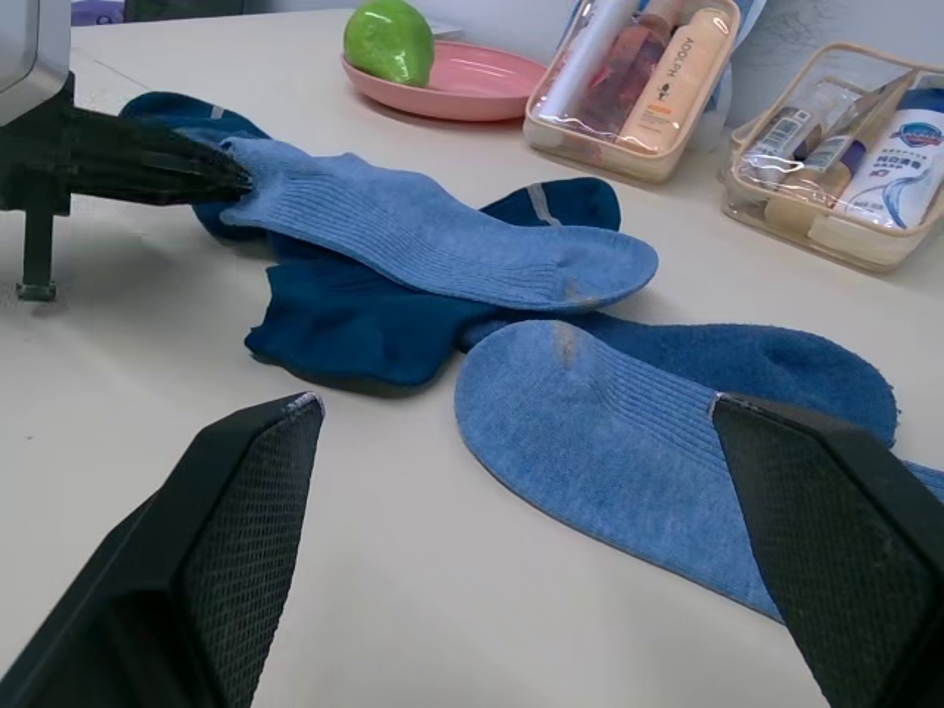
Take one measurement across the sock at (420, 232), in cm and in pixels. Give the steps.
Physical size ≈ 18.2 cm
Edge pixels: (256, 184), (628, 293)
Size in pixels = √((628 - 256)² + (293 - 184)²) = 388 px
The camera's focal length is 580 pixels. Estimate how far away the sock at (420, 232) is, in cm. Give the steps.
Distance from the camera = focal length · physical size / size in pixels = 580 · 18.2 / 388 = 27.2 cm
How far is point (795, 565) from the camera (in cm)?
7.7
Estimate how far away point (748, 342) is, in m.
0.239
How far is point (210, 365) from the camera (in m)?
0.219
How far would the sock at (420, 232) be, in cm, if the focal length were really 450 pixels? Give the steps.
Distance from the camera = focal length · physical size / size in pixels = 450 · 18.2 / 388 = 21.1 cm
